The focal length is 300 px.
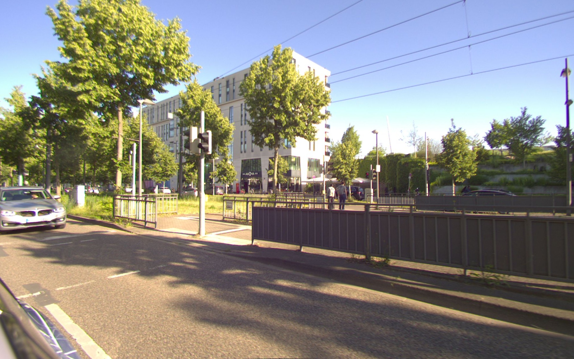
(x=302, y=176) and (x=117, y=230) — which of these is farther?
(x=302, y=176)

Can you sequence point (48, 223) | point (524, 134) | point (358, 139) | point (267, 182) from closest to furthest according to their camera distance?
point (48, 223)
point (524, 134)
point (267, 182)
point (358, 139)

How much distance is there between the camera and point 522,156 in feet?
118

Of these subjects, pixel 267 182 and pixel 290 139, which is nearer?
pixel 290 139

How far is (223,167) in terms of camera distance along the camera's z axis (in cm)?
4465

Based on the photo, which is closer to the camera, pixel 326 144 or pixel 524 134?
pixel 524 134

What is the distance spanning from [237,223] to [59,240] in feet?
17.3

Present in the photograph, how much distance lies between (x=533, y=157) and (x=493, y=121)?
908 cm

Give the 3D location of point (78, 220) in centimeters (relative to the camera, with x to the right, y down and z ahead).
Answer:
(-878, 173, 1285)

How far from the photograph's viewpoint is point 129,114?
665 inches

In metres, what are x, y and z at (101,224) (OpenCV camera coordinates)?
(-6.68, 1.66, 11.02)

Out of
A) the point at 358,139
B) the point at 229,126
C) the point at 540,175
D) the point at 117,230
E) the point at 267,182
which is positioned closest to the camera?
the point at 117,230

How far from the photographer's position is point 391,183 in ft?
167

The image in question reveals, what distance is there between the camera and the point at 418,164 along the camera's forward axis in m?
45.6

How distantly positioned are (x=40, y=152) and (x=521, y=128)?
5188cm

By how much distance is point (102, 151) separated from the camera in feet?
157

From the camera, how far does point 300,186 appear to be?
55.9m

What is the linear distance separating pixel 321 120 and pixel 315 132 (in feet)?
3.08

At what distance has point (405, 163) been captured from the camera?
47.0m

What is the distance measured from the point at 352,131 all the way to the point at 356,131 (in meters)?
0.78

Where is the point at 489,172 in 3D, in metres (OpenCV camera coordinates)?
(25.91, -0.76, 37.29)

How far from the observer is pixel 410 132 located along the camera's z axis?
165 ft

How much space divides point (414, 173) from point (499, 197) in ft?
98.6
